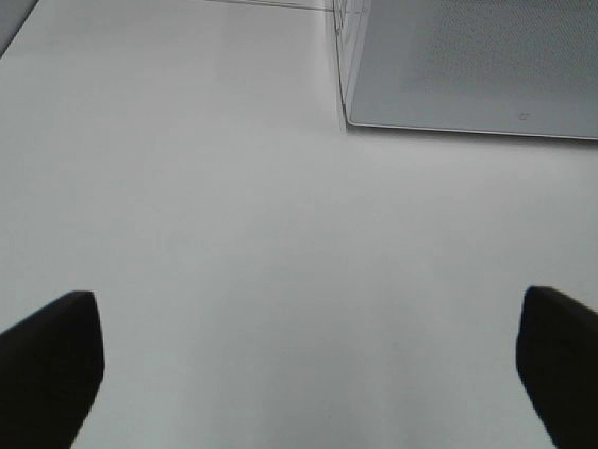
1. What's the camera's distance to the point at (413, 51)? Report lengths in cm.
47.0 cm.
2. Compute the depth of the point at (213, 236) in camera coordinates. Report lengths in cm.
45.2 cm.
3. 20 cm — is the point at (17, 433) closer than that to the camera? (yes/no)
Yes.
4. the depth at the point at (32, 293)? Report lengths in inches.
16.0 in.
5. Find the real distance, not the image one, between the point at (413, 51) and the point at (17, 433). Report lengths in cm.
45.1 cm.
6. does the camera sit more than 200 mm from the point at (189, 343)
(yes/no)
Yes.
